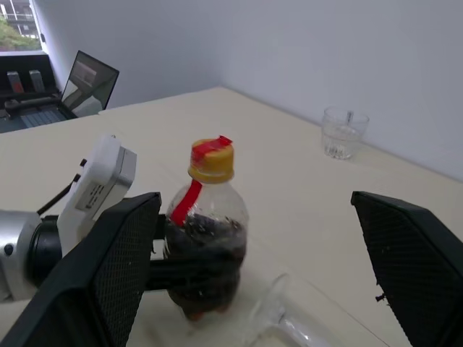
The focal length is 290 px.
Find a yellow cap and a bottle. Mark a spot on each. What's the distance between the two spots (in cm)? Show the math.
Yellow cap: at (211, 165), depth ≈ 18.1 cm
Bottle: at (207, 218), depth ≈ 19.6 cm
Offset in the image plane ≈ 3.6 cm
Depth offset = 19.6 - 18.1 = 1.5 cm
Distance = sqrt(offset in the image plane^2 + depth offset^2) = sqrt(3.6^2 + 1.5^2) = 3.9 cm
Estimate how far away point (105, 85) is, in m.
0.856
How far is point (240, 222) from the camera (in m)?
0.209
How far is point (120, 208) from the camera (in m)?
0.080
